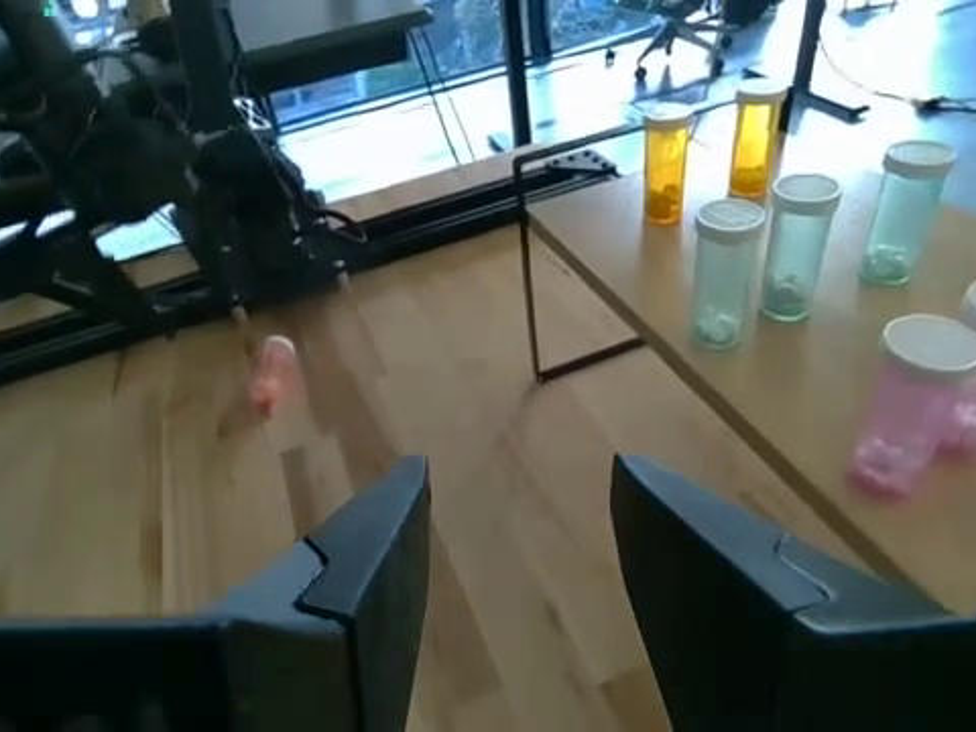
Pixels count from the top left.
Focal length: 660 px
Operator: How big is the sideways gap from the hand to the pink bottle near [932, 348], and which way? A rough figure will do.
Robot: I'd say 12 cm to the right.
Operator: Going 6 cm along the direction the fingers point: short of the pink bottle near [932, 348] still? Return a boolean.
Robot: True
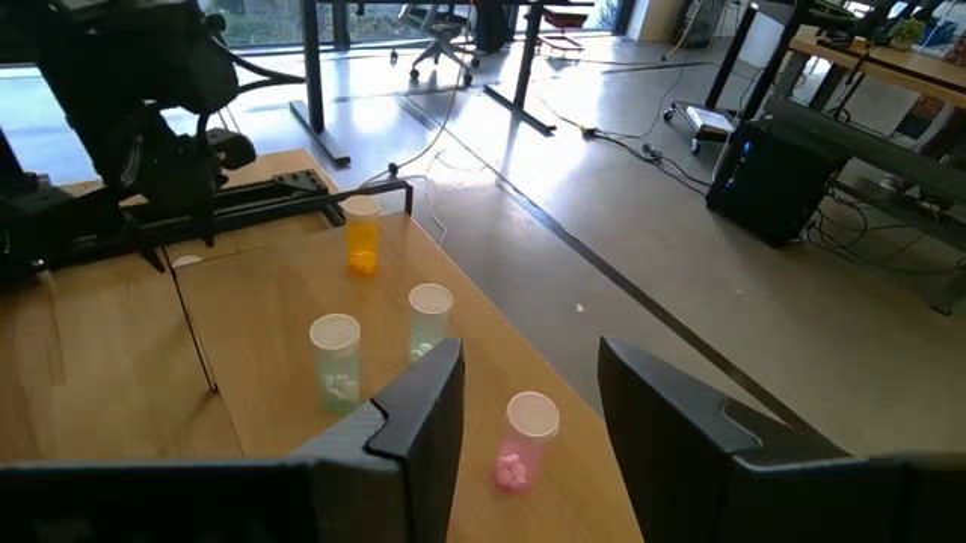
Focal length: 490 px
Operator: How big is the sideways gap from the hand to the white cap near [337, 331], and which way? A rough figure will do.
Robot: I'd say 9 cm to the left.
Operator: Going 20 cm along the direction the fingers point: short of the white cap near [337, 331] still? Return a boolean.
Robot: False
